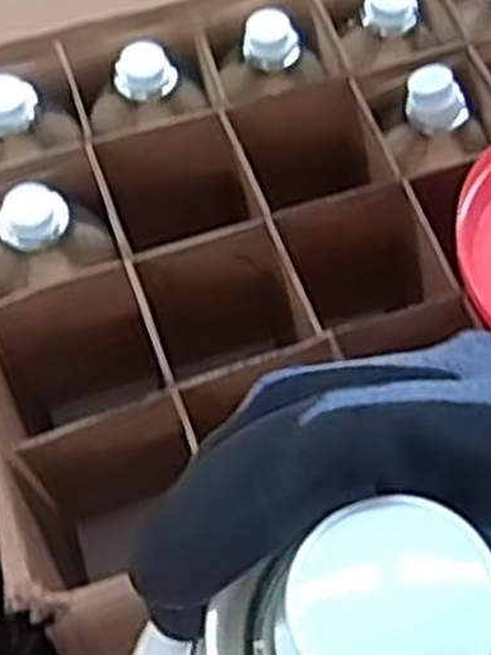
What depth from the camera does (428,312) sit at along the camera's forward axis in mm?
758

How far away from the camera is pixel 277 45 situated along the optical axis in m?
0.871

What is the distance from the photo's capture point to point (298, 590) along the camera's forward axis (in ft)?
0.586

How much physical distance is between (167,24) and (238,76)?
87 millimetres

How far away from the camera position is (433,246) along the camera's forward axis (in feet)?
2.584

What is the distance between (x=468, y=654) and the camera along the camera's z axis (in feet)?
0.558

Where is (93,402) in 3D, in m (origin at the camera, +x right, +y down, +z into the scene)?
(-0.148, 0.072, 1.000)

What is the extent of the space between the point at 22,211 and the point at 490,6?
1.555 ft

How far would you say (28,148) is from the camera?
900 mm

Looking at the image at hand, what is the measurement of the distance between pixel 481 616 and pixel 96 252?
2.336 feet

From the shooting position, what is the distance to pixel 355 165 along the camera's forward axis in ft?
3.040

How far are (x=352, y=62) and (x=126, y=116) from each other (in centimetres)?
21.2

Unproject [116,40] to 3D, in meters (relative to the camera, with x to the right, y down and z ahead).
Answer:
(-0.121, -0.270, 0.925)

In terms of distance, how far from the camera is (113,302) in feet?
2.698

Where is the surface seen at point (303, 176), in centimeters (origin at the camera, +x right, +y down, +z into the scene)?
(5.5, -14.4, 92.8)

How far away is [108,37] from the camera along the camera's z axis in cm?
92.4
